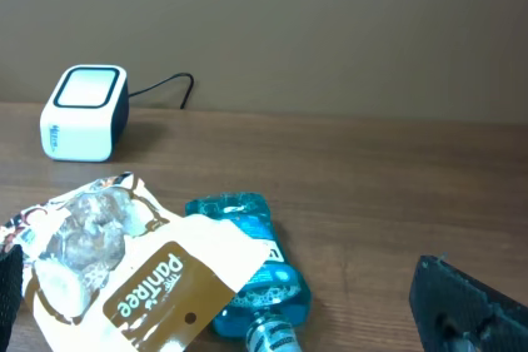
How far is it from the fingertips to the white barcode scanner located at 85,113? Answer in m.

~0.422 meters

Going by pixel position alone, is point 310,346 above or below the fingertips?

below

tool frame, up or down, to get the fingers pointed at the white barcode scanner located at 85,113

down

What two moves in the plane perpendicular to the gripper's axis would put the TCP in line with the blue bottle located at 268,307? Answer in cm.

3.4 centimeters to the right and 15.2 centimeters down

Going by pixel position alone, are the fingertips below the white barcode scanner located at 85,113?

yes

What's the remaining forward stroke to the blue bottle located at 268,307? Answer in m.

~0.124 meters

